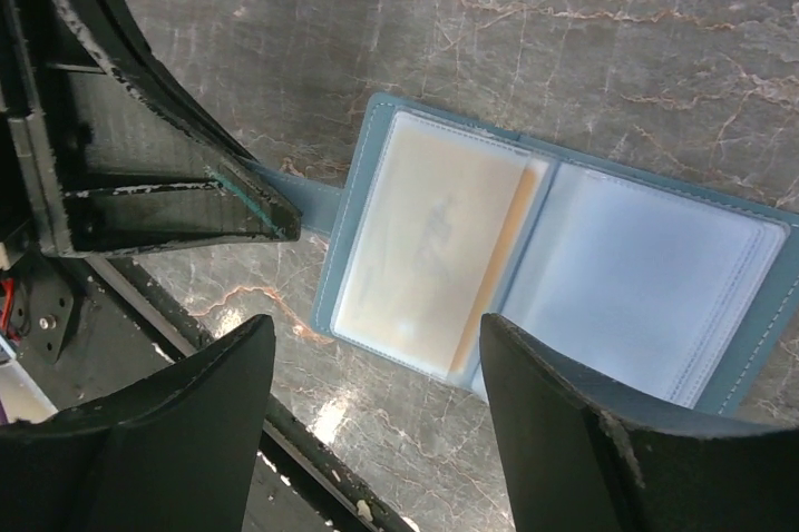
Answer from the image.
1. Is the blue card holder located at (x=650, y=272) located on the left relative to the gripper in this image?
no
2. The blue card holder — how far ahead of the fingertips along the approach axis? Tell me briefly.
0.8 inches ahead.
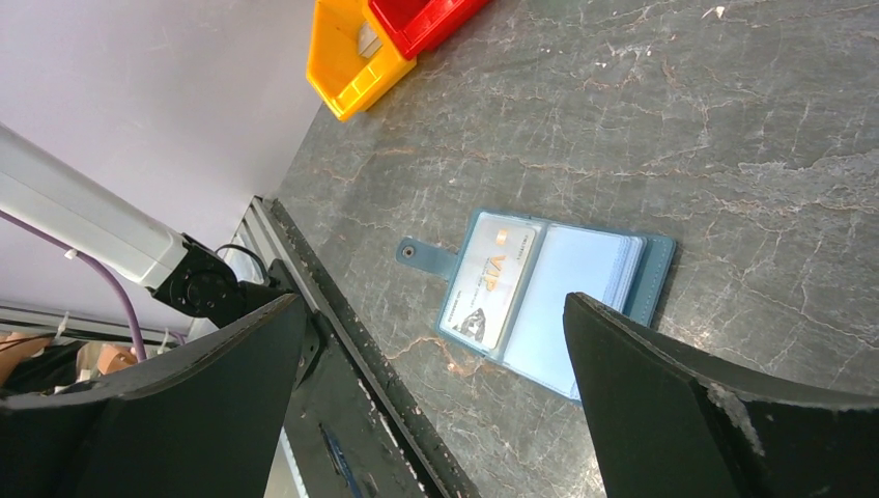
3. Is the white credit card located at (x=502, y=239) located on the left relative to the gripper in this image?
no
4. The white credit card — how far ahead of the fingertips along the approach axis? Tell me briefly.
5.1 inches ahead.
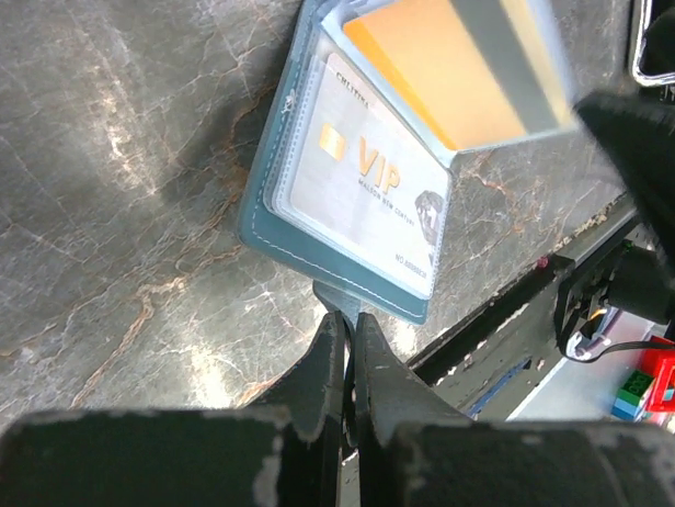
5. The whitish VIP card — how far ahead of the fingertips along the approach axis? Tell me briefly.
1.6 inches ahead.
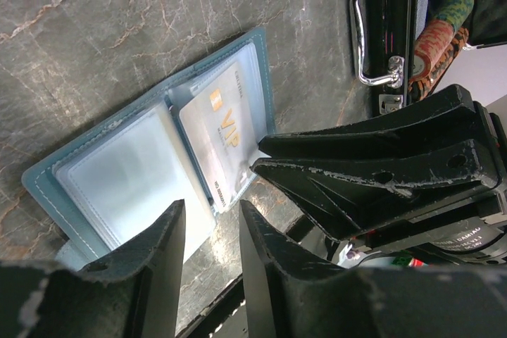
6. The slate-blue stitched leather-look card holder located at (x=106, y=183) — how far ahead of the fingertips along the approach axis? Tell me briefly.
0.2 inches ahead.
